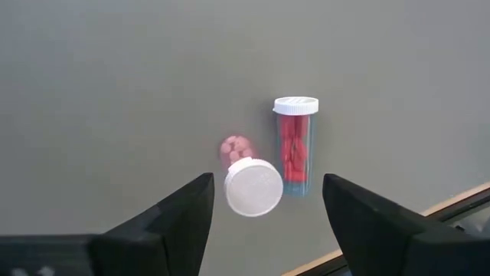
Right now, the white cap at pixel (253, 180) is 0.8cm from the gripper tips.
